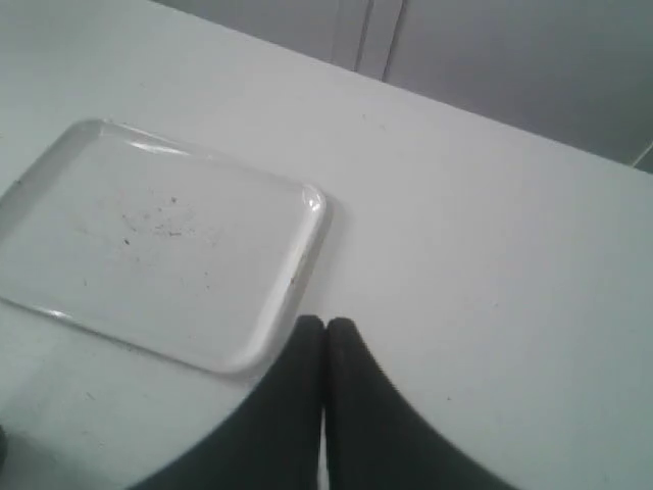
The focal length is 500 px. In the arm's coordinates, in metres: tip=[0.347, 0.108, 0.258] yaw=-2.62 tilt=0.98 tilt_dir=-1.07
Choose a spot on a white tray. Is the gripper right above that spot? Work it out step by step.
White tray: at (154, 246)
Spot straight below the gripper: below the picture
Gap right in the picture ≈ -0.125 m
Gap up in the picture ≈ 0.182 m
Picture right, in the arm's axes = (cos(yaw), sin(yaw)) = (cos(-2.62), sin(-2.62)) = (-0.867, -0.498)
Picture up, in the arm's axes = (-sin(yaw), cos(yaw)) = (0.498, -0.867)
Move = gap right * picture right + gap up * picture up = -0.125 * (-0.867, -0.498) + 0.182 * (0.498, -0.867) = (0.199, -0.096) m
Target = tip + move = (0.347, 0.108) + (0.199, -0.096) = (0.546, 0.012) m
Length of the move = sqrt(0.199^2 + (-0.096)^2) = 0.221 m
Lined up (within 0.02 m)? 0.221 >= 0.02, so no
